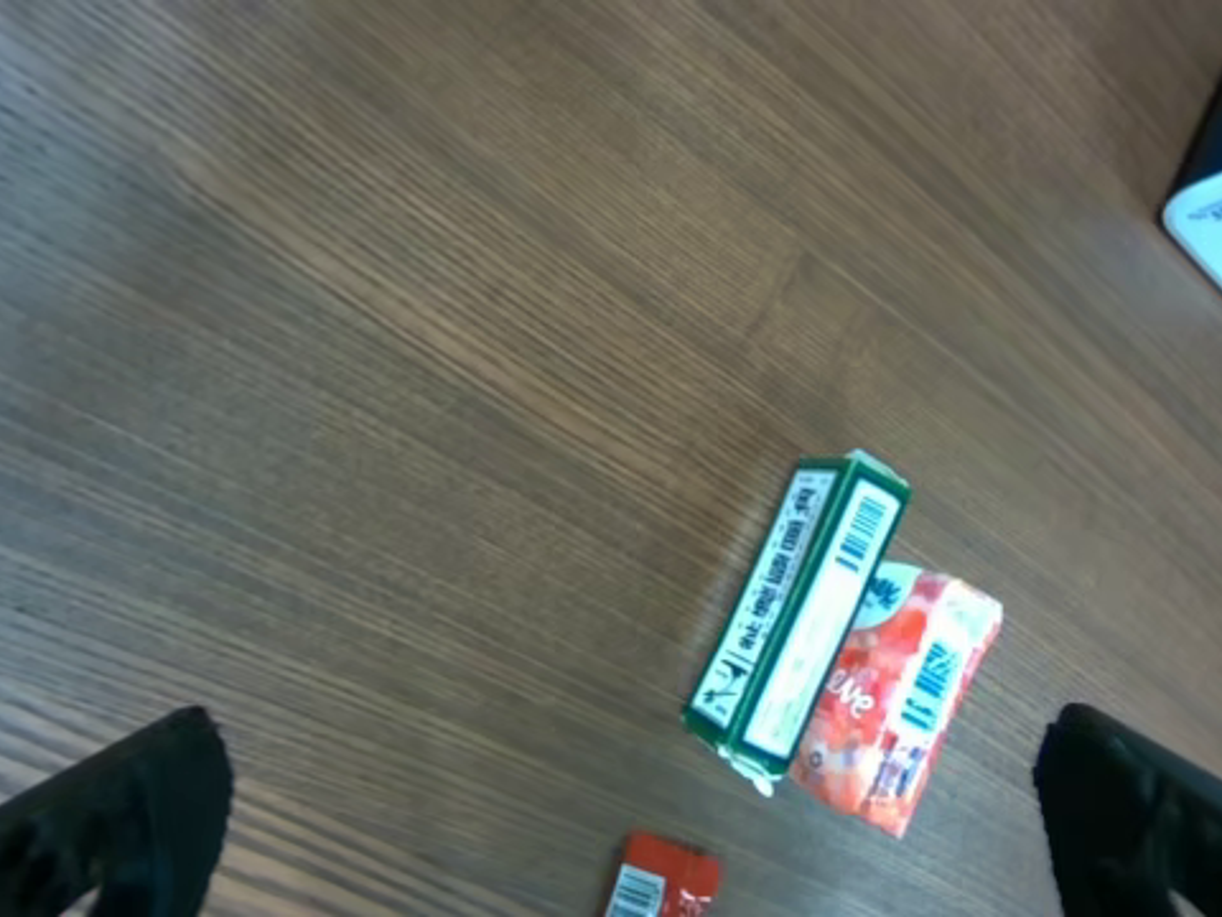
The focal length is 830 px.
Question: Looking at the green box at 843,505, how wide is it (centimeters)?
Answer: 3.5 centimeters, roughly.

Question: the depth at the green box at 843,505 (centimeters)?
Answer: Roughly 24.5 centimeters from the viewpoint.

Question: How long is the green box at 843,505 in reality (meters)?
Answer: I'd say 0.097 meters.

